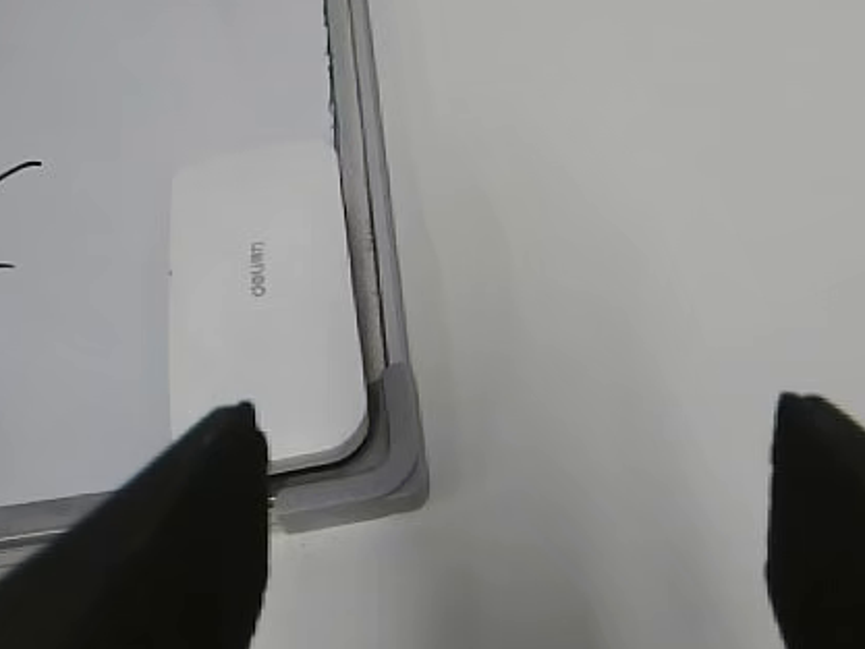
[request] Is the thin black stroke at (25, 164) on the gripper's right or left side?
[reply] left
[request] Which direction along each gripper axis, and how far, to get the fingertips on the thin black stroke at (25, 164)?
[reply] Left: 193mm, then down: 65mm, then forward: 299mm.
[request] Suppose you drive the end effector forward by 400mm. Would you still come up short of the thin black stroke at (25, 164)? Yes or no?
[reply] No.
